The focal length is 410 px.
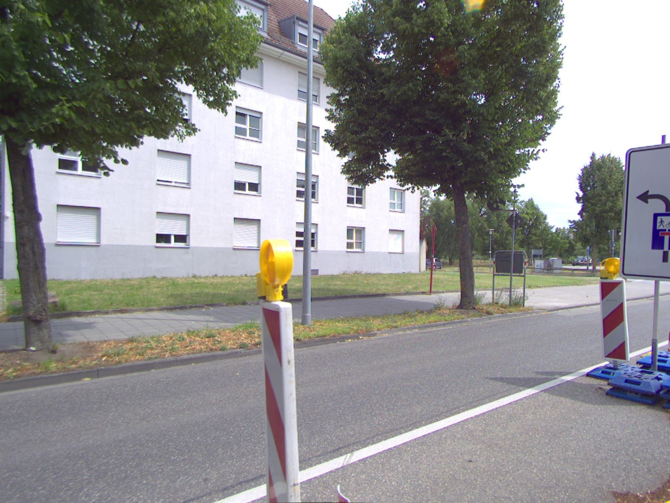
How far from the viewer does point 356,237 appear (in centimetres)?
2630

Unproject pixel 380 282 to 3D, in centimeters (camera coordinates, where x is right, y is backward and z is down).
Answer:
(193, -1771, 126)

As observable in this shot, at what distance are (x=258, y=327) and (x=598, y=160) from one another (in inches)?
1777

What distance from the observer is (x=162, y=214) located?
1852 centimetres

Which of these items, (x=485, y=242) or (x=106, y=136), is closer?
(x=106, y=136)

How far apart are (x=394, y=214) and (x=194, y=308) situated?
20.2 metres

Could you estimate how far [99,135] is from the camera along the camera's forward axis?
6.03 metres

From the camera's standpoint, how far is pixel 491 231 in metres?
58.9

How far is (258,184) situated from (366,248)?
27.9 ft

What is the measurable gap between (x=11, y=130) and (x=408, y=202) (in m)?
25.7

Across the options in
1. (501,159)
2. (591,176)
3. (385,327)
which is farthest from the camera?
(591,176)

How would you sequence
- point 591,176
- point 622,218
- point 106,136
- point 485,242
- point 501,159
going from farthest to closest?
point 485,242 → point 591,176 → point 501,159 → point 106,136 → point 622,218

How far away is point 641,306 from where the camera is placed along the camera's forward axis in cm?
1380

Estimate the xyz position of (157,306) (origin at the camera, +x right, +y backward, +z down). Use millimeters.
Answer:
(-4231, -9704, 1254)

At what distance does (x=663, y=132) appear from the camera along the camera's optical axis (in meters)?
5.04

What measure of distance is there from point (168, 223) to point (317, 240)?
8.55 m

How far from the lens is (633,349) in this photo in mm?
7218

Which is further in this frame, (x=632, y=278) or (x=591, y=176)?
(x=591, y=176)

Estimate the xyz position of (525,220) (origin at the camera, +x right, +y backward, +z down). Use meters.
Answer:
(32.57, -71.37, -5.10)

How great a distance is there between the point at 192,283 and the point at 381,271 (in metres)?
12.5

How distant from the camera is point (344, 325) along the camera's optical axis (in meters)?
8.26

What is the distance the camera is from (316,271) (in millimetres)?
23139

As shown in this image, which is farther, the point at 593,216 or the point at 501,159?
the point at 593,216
